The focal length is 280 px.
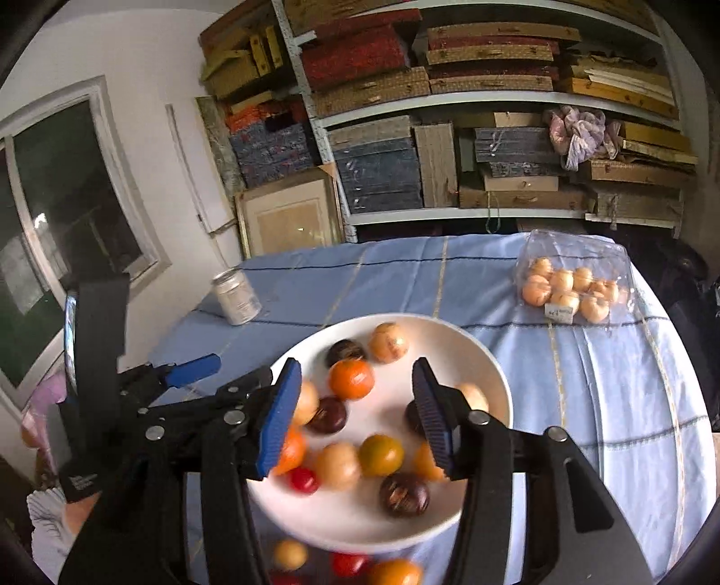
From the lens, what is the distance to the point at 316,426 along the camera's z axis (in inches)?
9.37

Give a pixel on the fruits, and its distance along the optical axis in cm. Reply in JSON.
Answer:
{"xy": [351, 379], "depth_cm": 25.2}

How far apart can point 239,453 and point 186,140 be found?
1633 mm

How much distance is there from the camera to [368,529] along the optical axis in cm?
15.5

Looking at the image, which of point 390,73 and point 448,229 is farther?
point 448,229

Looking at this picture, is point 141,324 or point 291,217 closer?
point 141,324

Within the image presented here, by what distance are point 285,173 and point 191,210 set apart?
561mm

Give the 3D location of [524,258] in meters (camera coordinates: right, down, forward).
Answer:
(0.226, -0.051, 0.318)

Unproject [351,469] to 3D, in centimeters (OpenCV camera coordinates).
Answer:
(-0.3, 13.3, 18.3)

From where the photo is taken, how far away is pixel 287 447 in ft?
0.666

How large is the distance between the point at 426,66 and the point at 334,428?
4.095 ft

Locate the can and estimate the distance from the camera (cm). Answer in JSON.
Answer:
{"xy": [236, 297], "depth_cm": 42.7}

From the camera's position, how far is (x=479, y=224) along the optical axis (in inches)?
45.15

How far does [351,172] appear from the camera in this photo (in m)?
1.237

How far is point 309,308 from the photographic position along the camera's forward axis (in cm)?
44.4

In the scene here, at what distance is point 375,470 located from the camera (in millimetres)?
183

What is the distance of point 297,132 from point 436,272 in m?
1.214

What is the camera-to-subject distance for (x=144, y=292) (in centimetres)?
102.5

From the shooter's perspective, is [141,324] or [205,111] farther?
[205,111]
